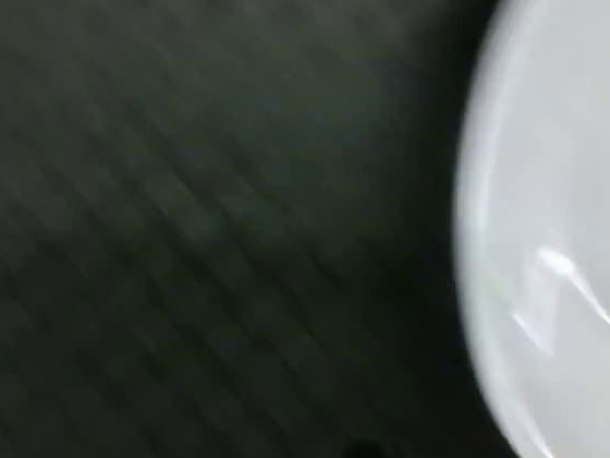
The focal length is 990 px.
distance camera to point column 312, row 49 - 0.202 m
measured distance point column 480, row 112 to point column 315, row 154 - 0.036 m
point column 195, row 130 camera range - 0.200 m
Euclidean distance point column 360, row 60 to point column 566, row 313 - 0.069 m
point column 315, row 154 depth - 0.204 m
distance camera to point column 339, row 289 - 0.208 m
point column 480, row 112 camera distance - 0.187 m
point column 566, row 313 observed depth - 0.210 m
